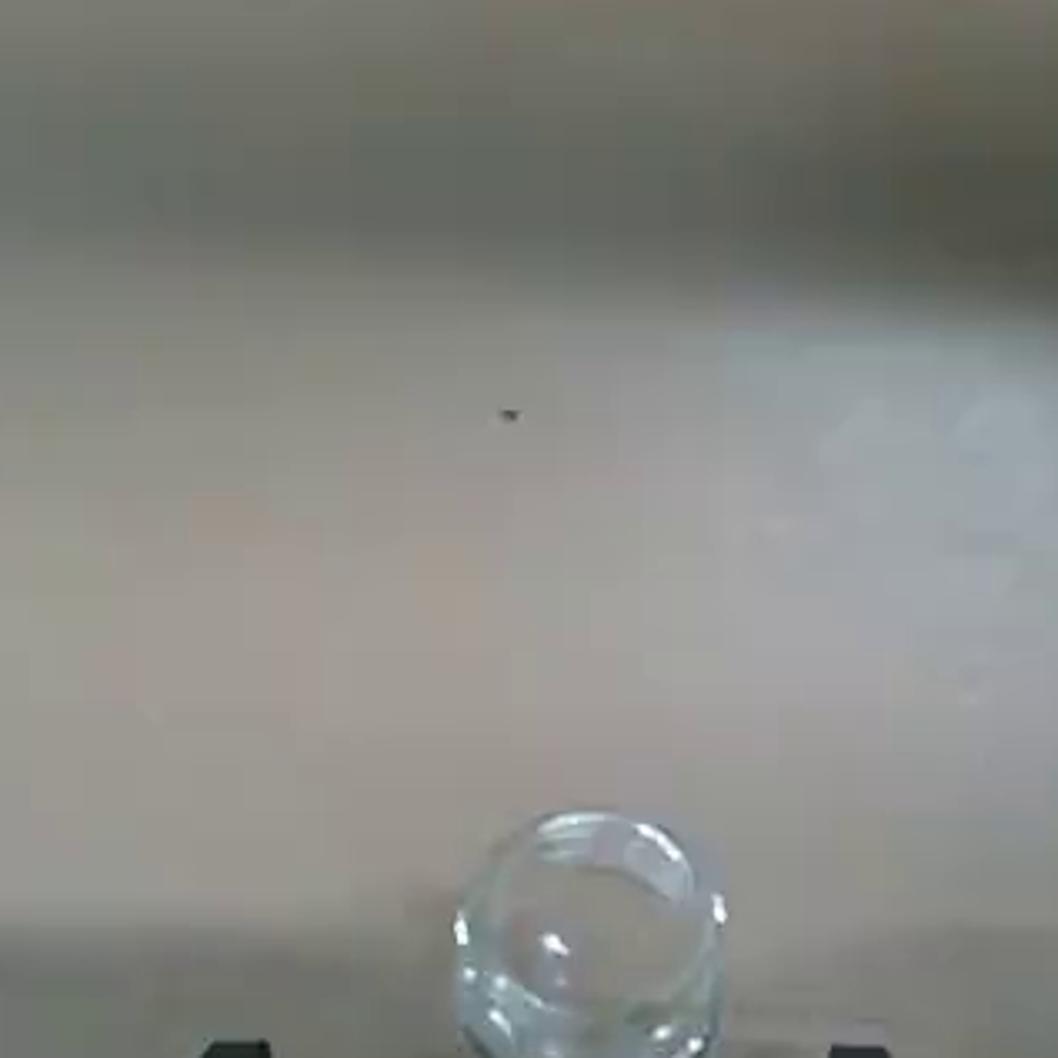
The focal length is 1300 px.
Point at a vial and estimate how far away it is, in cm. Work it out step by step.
Pixel: (592, 919)
Edges: (462, 1039), (715, 1039)
Size in pixels = 715 - 462 = 253 px
Physical size ≈ 2.4 cm
Distance from the camera = focal length · physical size / size in pixels = 1300 · 2.4 / 253 = 12.3 cm
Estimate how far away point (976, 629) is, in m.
0.220
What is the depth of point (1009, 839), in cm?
19.8
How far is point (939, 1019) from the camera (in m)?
0.182
